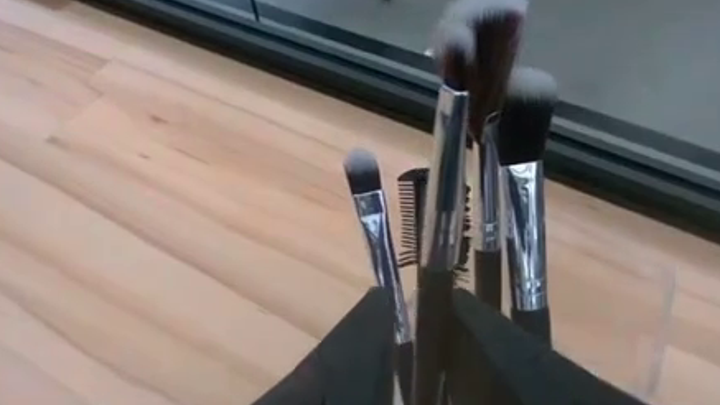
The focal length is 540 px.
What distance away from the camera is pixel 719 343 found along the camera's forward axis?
0.21 meters

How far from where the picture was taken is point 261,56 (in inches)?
12.02

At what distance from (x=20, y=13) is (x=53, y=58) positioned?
0.05 metres

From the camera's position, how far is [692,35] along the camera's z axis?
4.377ft

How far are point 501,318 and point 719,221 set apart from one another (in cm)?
20.2

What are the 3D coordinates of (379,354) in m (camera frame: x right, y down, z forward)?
(0.003, 0.021, 0.074)

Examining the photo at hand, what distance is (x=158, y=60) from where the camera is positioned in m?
0.31

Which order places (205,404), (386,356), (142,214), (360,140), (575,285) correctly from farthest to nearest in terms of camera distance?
1. (360,140)
2. (142,214)
3. (575,285)
4. (205,404)
5. (386,356)

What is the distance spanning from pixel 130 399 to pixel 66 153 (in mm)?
137

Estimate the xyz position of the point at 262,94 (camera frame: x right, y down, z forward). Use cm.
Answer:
(-5.3, -5.9, 29.5)

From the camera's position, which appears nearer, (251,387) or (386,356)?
(386,356)

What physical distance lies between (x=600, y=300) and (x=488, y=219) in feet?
0.37

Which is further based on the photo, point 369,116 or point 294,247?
point 369,116

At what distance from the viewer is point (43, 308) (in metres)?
0.23

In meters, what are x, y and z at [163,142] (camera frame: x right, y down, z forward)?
(-0.100, -0.031, 0.276)

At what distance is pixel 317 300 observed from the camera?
0.22 metres

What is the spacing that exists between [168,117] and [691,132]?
1212 millimetres

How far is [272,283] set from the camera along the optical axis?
0.23 meters

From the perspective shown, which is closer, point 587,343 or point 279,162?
point 587,343

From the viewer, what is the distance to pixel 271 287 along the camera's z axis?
22.8 centimetres

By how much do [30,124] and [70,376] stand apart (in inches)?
5.82

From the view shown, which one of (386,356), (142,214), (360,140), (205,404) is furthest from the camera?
(360,140)

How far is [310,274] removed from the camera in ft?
0.76
